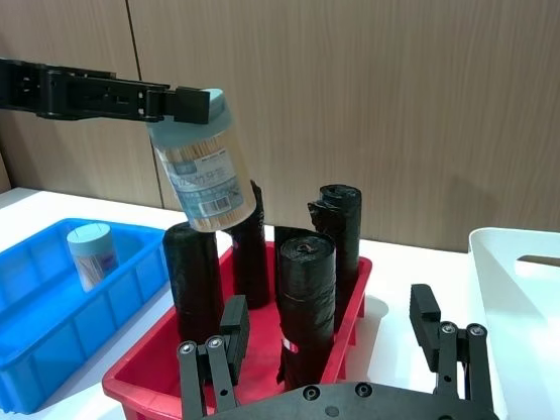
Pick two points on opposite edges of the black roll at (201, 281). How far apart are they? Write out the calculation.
True size ≈ 4.2 cm
Edge pixels: (171, 286), (220, 279)
Size in pixels = sqrt((220 - 171)^2 + (286 - 279)^2) = 49 px
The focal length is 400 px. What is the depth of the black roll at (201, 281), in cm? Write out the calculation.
Depth = focal length * true size / size in pixels = 400 * 4.2 / 49 = 34.3 cm
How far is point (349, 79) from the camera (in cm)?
57.2
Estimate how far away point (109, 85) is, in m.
0.186
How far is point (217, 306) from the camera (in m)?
0.368
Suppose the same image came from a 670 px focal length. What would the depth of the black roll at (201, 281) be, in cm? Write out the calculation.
Depth = focal length * true size / size in pixels = 670 * 4.2 / 49 = 57.4 cm
